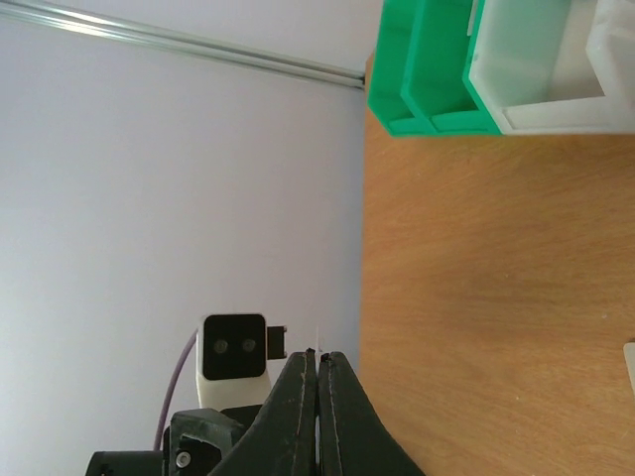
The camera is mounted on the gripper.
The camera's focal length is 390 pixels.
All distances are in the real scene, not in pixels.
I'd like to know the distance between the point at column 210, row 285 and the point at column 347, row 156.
My estimate is 38.6 centimeters.
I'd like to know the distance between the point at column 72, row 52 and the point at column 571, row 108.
My estimate is 78.5 centimeters.
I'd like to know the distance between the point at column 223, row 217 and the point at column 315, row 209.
My estimate is 18.2 centimeters.
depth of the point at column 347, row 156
It's 83.1 centimeters away.
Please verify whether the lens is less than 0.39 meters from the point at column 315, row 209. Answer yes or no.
No
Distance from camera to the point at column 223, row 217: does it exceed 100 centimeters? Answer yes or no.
No
